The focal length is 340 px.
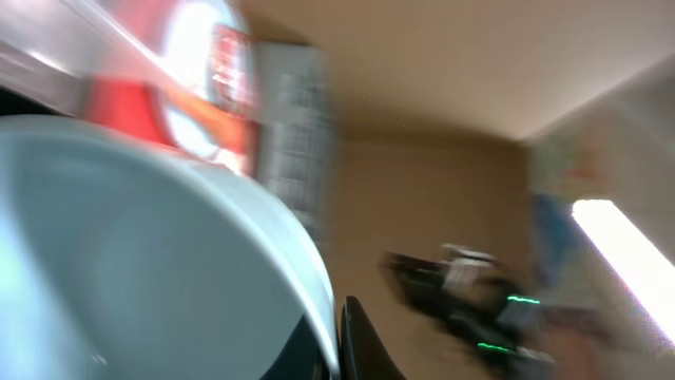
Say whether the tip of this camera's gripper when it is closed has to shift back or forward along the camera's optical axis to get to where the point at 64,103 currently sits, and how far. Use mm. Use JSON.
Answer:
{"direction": "forward", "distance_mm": 136}

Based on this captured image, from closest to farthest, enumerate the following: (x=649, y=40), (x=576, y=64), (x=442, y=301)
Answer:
(x=442, y=301) < (x=649, y=40) < (x=576, y=64)

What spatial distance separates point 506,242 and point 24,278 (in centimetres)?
118.6

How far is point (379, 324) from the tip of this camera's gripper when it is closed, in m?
1.064

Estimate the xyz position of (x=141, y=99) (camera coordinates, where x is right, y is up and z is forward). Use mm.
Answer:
(-177, 83, 306)

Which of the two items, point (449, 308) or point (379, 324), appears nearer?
point (449, 308)

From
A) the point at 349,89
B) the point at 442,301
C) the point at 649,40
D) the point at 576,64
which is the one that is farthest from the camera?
the point at 349,89

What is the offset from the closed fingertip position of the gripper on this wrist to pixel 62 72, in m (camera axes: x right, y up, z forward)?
(-0.183, 0.113, 0.131)

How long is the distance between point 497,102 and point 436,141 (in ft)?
1.000

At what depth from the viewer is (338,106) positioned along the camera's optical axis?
0.909 m

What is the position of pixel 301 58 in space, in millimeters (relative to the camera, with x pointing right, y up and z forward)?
(-68, 245, 632)

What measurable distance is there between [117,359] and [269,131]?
20.12 inches

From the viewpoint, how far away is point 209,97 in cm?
41.0

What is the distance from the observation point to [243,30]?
56.1 centimetres

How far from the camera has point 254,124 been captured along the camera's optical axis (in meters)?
0.614

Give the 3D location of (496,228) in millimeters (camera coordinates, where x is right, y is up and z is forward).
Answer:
(514, -121, 1108)

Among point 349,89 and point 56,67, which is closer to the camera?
point 56,67

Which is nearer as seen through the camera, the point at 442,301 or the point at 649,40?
the point at 442,301

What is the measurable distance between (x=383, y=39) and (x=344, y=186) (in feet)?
1.944

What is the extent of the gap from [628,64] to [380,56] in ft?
1.524

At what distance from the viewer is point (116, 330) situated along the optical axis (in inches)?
5.04

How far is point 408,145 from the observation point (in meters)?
1.162

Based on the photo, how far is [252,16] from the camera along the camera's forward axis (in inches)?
23.03

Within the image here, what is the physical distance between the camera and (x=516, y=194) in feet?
3.669

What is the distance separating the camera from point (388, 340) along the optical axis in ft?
3.510

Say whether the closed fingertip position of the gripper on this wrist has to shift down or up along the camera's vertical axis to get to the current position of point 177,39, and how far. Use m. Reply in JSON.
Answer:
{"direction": "up", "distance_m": 0.192}

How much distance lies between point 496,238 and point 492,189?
0.160 meters
